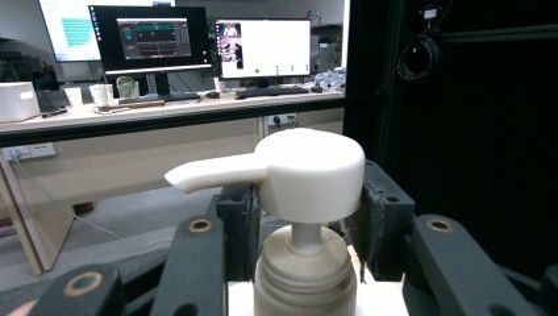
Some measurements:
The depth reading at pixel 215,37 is 1.64 meters.
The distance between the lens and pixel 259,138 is 1.63 meters.
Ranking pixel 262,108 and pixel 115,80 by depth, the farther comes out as pixel 115,80.
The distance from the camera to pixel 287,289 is 0.09 meters.
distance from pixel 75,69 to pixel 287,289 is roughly 4.59 meters
